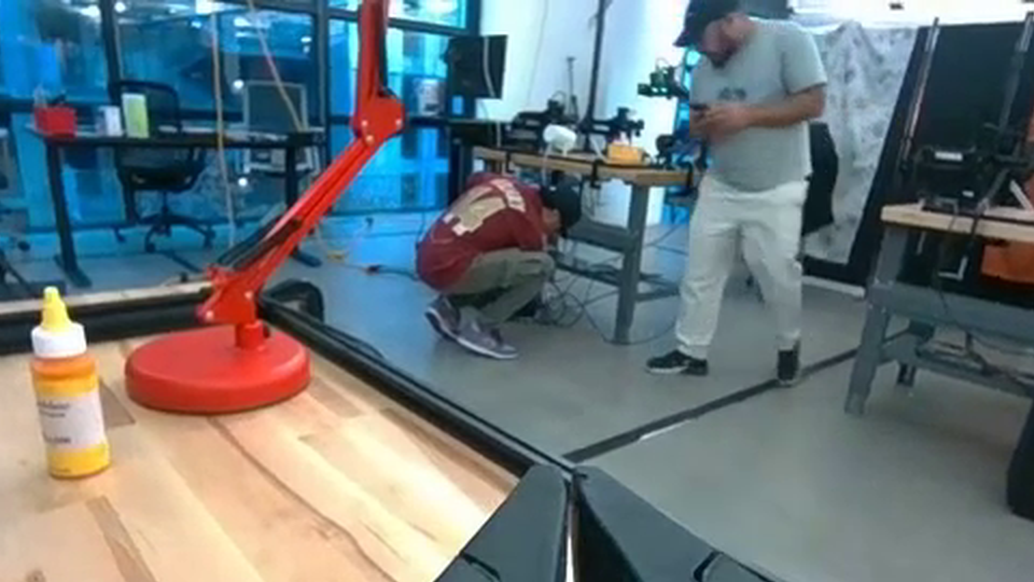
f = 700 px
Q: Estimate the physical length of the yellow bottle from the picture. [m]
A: 0.118
